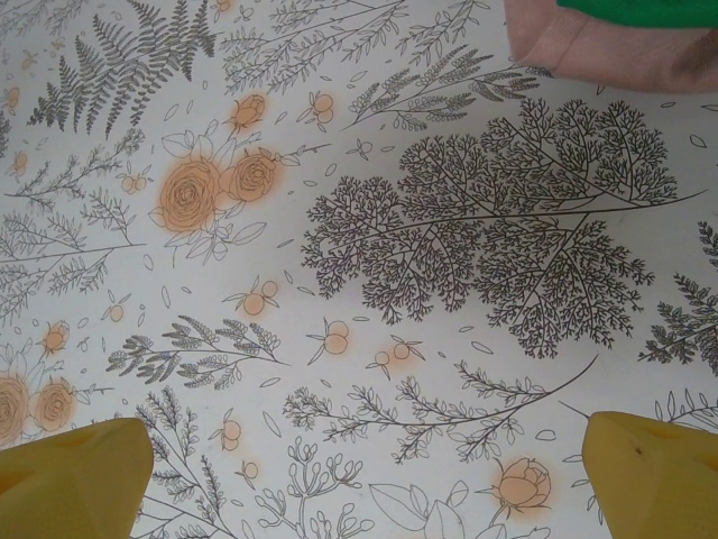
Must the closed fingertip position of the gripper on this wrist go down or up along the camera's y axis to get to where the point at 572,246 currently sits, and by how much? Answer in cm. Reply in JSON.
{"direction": "up", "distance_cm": 4.4}

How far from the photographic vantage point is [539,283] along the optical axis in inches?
6.78

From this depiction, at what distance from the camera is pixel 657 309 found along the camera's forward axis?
15.7cm

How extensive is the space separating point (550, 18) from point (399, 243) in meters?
0.113

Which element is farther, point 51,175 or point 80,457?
point 51,175

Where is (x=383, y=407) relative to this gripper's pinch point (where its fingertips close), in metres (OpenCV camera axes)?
(0.008, 0.022, 0.090)

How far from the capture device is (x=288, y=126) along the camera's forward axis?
0.228 metres

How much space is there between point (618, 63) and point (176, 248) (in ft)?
0.718

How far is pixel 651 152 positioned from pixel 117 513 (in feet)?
0.662

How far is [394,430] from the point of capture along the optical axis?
0.590ft

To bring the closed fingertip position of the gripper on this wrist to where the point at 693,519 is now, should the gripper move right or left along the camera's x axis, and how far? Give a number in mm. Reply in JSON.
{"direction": "right", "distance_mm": 49}

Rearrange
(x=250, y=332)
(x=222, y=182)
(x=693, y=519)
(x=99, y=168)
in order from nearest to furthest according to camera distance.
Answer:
1. (x=693, y=519)
2. (x=250, y=332)
3. (x=222, y=182)
4. (x=99, y=168)

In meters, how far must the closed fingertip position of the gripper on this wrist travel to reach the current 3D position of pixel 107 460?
0.050

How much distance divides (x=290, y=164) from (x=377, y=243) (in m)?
0.065

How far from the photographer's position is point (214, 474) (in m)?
0.203

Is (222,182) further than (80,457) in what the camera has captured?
Yes

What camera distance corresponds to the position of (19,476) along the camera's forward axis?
7.0cm

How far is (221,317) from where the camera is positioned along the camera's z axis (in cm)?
21.9

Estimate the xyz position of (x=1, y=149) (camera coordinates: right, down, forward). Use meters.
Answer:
(-0.256, -0.085, 0.308)

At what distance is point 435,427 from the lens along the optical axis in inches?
6.88

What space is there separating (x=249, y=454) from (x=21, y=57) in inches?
13.26

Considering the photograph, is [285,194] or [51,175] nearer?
[285,194]

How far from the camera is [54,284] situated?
0.264 m

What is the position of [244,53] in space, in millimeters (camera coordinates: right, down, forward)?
(-68, -123, 248)

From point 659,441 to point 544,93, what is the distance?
0.508 feet

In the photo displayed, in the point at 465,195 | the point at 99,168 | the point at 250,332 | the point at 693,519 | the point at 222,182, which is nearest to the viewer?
the point at 693,519

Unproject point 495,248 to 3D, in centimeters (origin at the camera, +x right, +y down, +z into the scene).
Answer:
(5.5, -0.8, 18.1)
